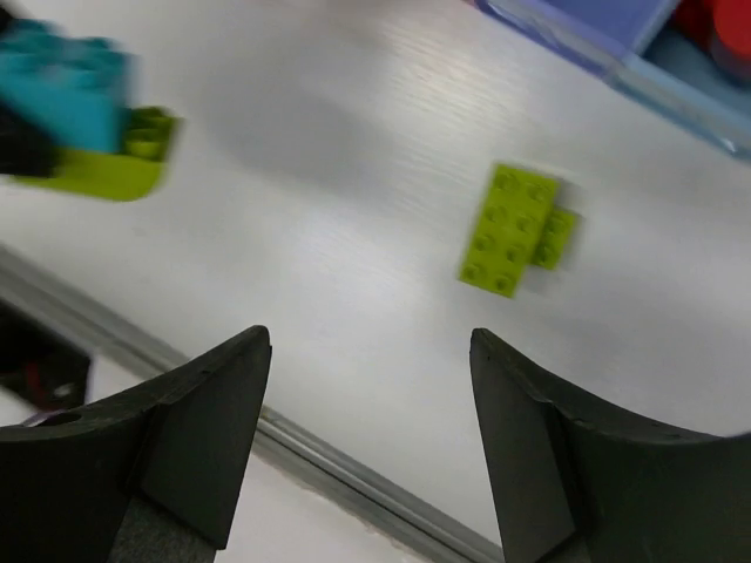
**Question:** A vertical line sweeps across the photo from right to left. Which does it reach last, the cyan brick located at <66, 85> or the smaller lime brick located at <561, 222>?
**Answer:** the cyan brick

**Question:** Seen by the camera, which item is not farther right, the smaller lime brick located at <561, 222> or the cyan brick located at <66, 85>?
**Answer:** the cyan brick

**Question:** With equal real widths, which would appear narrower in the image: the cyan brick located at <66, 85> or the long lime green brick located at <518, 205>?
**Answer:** the long lime green brick

